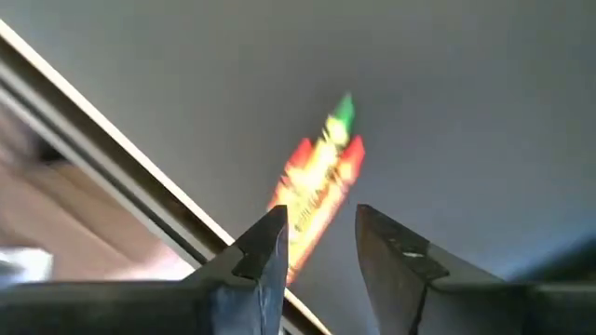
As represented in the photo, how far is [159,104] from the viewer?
15.9 cm

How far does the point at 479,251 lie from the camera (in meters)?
0.162

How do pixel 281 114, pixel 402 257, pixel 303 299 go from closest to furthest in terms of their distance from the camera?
pixel 402 257
pixel 281 114
pixel 303 299

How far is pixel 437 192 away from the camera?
154 mm

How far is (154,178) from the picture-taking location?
176 millimetres

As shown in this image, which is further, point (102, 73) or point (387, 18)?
point (102, 73)

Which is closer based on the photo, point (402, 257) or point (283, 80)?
point (402, 257)

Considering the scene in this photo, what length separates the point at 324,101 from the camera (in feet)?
0.479

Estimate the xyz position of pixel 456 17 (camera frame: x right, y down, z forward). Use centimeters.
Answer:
(6.7, -6.2, 12.5)

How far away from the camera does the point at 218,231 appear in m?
0.183

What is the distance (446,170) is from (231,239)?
127 mm

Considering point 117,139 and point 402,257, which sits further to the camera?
point 117,139

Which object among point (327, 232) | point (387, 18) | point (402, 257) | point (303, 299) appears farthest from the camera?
point (303, 299)

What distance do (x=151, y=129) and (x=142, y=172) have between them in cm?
2.8

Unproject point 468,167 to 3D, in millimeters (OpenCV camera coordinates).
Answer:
(84, 1, 147)

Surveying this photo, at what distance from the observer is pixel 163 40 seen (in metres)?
0.147

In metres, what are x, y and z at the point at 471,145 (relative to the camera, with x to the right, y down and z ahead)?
(0.083, -0.010, 0.143)

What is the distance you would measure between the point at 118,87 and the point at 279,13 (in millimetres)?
94

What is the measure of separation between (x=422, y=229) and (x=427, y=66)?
0.084 metres

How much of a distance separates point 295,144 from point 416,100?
0.062 metres

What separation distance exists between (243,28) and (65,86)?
107mm

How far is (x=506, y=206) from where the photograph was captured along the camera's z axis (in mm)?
151

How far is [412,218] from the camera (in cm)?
16.1
